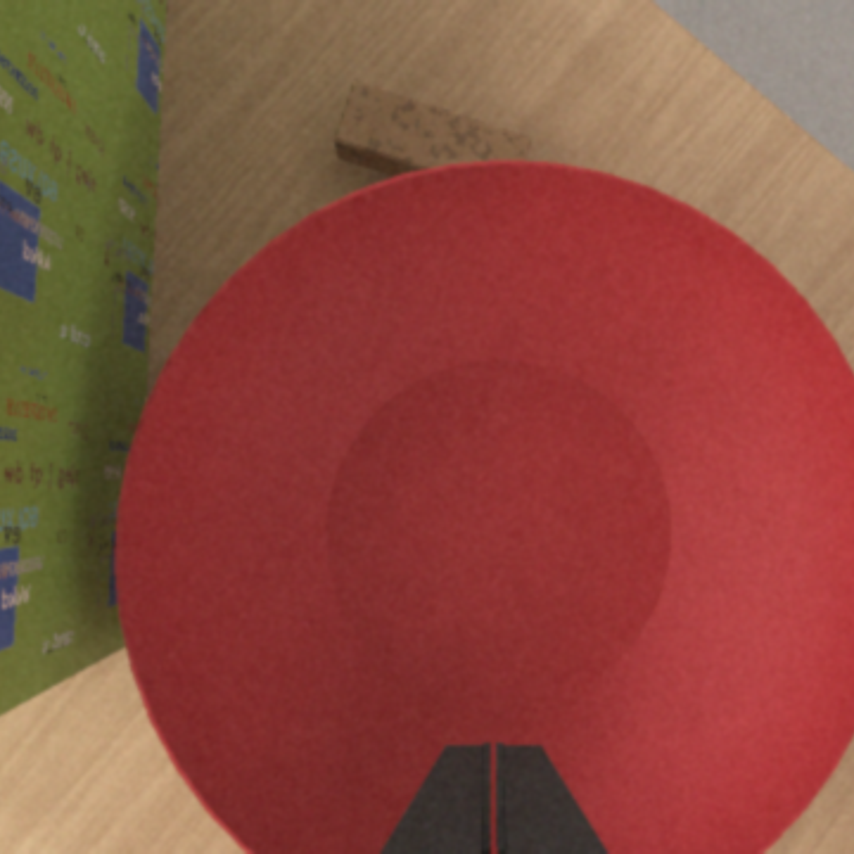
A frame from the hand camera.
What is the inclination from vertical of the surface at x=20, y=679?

0 degrees.

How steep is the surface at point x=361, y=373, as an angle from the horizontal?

30 degrees.

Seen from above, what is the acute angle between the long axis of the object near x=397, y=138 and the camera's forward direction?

72 degrees.

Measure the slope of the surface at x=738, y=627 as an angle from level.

37 degrees.

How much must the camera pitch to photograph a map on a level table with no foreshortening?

4 degrees.

